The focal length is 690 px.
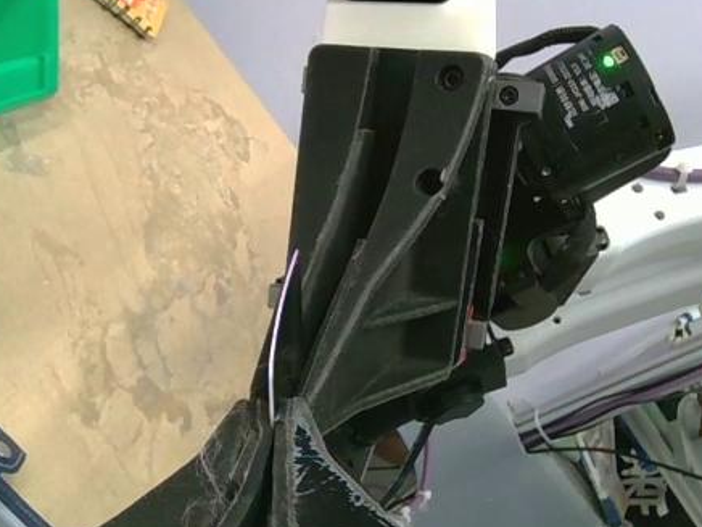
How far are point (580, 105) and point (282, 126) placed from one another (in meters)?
0.52

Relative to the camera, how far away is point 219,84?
69.2 centimetres

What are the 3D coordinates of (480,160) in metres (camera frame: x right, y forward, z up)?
(0.040, 0.219, 0.032)

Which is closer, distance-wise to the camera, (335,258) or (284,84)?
(335,258)

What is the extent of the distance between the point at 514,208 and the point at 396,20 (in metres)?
0.13

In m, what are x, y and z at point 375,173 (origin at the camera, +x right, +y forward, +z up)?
(0.007, 0.211, 0.027)

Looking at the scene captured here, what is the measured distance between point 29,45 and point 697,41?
55.5 cm

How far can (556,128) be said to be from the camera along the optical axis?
11.21 inches

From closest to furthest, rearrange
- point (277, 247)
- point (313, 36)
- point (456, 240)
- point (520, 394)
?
1. point (456, 240)
2. point (277, 247)
3. point (313, 36)
4. point (520, 394)

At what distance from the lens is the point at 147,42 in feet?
2.04

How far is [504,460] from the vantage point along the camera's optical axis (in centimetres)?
77.0

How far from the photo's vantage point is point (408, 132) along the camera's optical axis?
206 mm

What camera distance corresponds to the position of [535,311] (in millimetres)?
354

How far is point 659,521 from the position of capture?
4.243 ft

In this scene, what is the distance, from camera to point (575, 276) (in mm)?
355

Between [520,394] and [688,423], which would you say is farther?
[688,423]

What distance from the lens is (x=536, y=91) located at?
0.713 feet

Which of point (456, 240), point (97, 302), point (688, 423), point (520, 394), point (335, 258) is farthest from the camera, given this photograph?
point (688, 423)

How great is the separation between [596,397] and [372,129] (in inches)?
27.77

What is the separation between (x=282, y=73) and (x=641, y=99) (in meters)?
0.52

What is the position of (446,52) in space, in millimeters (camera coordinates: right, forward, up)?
(28, 210, 62)

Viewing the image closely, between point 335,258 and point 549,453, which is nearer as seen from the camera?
point 335,258

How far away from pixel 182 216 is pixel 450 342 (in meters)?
0.36
